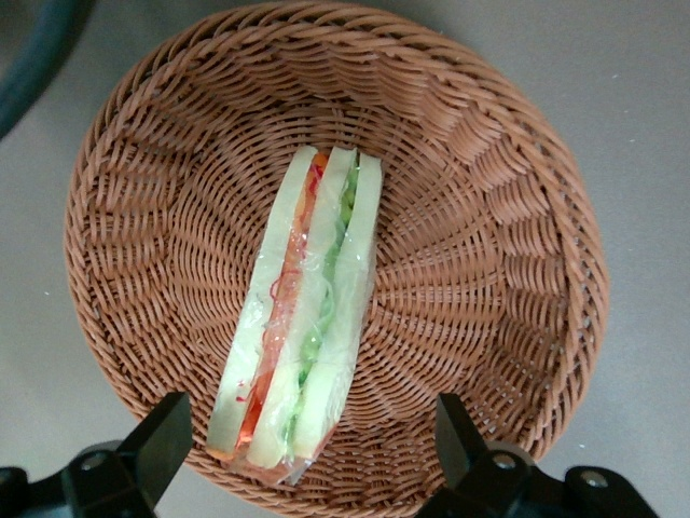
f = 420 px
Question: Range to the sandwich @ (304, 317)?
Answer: 177 mm.

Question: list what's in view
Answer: wrapped sandwich, woven basket, black gripper fingers, grey surface, dark curved tube-like thing

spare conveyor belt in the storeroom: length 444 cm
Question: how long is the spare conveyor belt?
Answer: 444 cm

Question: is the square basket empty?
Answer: it's round, not square, and there's a sandwich in it

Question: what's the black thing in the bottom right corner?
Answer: a gripper finger

